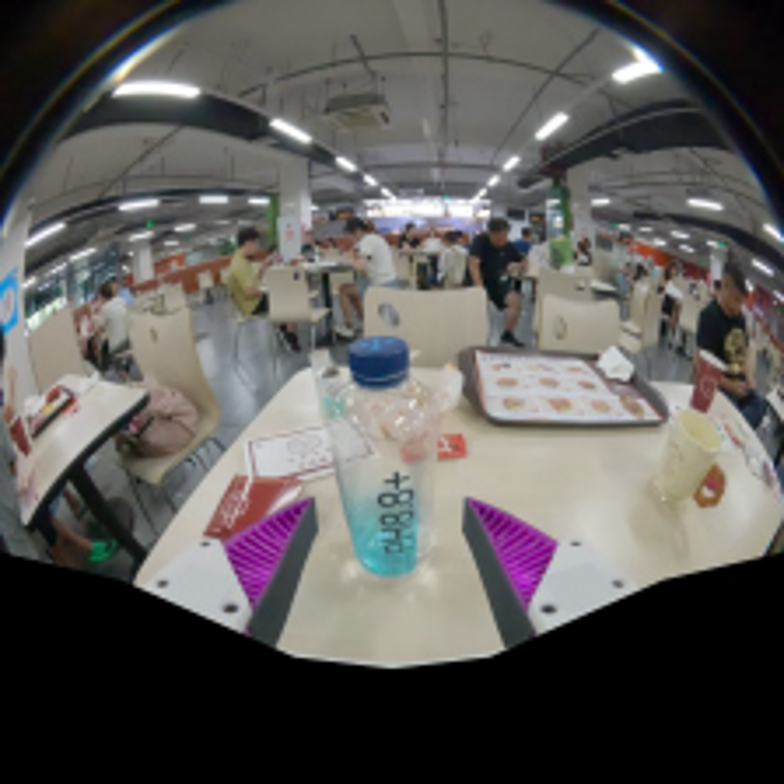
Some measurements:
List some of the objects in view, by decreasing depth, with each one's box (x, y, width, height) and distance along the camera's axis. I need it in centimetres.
beige chair: [266, 266, 63, 80], 201.3 cm
beige chair: [532, 266, 60, 70], 155.1 cm
beige chair: [122, 308, 102, 203], 90.1 cm
beige chair: [364, 287, 126, 81], 81.2 cm
pink bag: [130, 388, 70, 70], 80.1 cm
beige chair: [539, 294, 81, 60], 73.2 cm
brown serving tray: [458, 346, 210, 81], 57.5 cm
crumpled white napkin: [598, 346, 36, 36], 54.9 cm
small red packet: [438, 434, 28, 28], 39.1 cm
red paper packet: [203, 476, 98, 66], 26.3 cm
clear plastic water bottle: [329, 336, 109, 242], 15.9 cm

